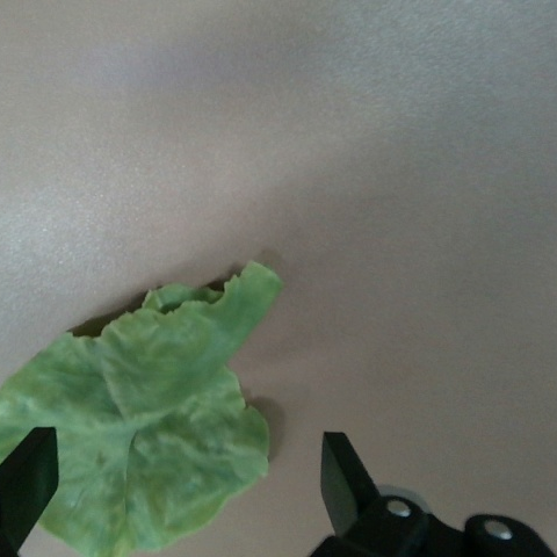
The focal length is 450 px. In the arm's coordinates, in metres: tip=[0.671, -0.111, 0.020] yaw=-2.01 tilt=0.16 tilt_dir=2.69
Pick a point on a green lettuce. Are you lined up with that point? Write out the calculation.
Green lettuce: pixel (161, 440)
Where the gripper would land: (192, 424)
Gap right in the picture ≈ -0.014 m
Gap up in the picture ≈ -0.008 m
Picture right, in the arm's axes = (cos(yaw), sin(yaw)) = (cos(-2.01), sin(-2.01)) = (-0.425, -0.905)
Picture up, in the arm's axes = (-sin(yaw), cos(yaw)) = (0.905, -0.425)
Move = gap right · picture right + gap up · picture up = -0.014 · (-0.425, -0.905) + (-0.008) · (0.905, -0.425) = (-0.001, 0.016) m
New position = tip + move = (0.671, -0.111) + (-0.001, 0.016) = (0.670, -0.095) m
Distance to move = √((-0.001)² + 0.016²) = 0.016 m
Lined up (within 0.02 m)? 0.016 < 0.02, so yes
